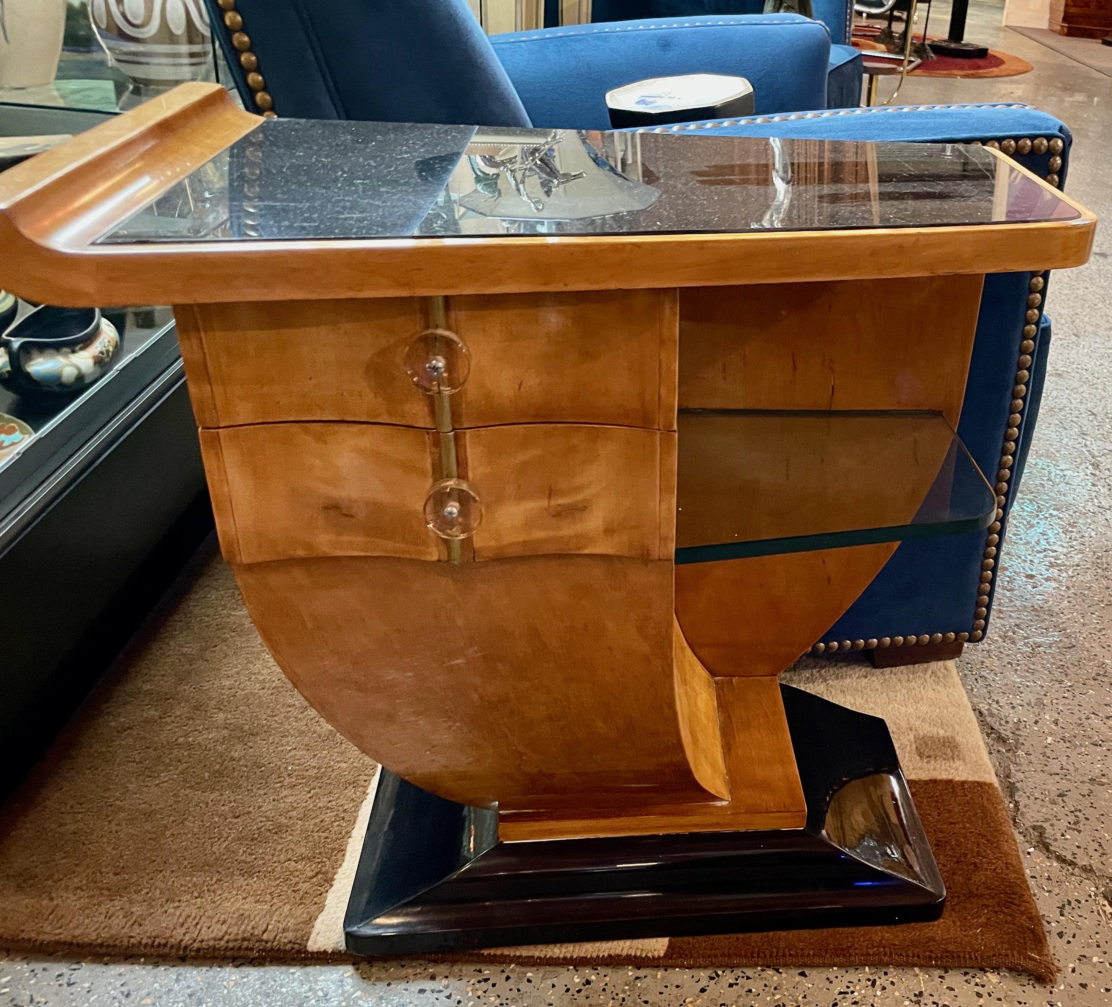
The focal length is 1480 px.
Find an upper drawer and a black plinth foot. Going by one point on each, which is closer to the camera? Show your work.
Upper drawer: at (495, 335), depth ~ 128.6 cm
Black plinth foot: at (655, 877), depth ~ 168.3 cm
Compare the depths: 128.6 < 168.3
Closer to the camera: upper drawer
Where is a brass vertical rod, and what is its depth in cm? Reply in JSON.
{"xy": [444, 425], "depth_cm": 131.5}
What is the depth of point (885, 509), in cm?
149.5
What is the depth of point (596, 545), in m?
1.396
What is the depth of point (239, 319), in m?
1.255
